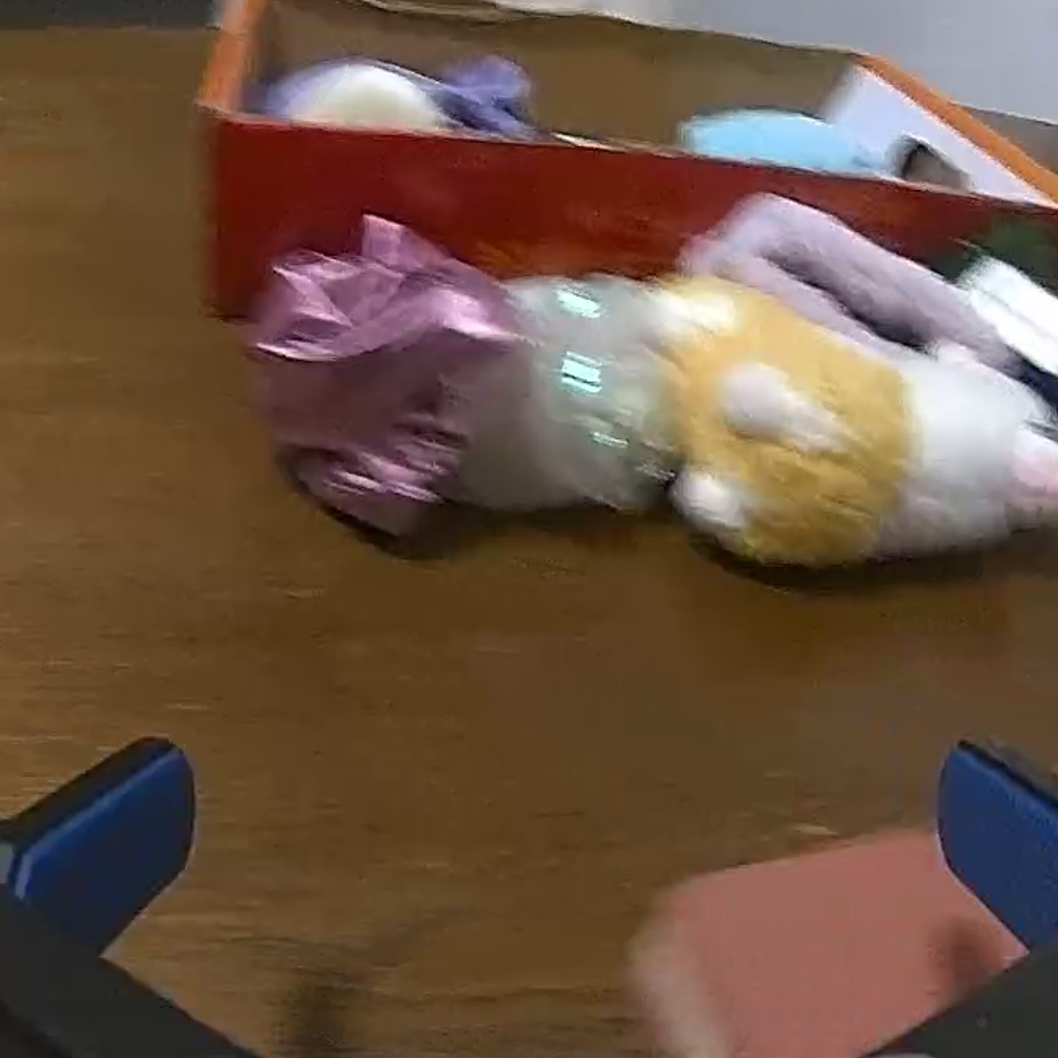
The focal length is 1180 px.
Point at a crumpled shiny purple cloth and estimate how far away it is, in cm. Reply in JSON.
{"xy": [380, 372], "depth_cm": 26.2}
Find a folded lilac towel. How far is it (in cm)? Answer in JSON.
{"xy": [843, 270], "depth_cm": 34.8}
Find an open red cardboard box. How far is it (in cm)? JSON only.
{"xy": [419, 184], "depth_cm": 35.7}
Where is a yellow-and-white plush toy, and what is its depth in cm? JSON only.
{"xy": [828, 435], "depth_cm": 27.9}
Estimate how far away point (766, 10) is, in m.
1.858
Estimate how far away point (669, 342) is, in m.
0.308
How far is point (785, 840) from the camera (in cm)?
22.8
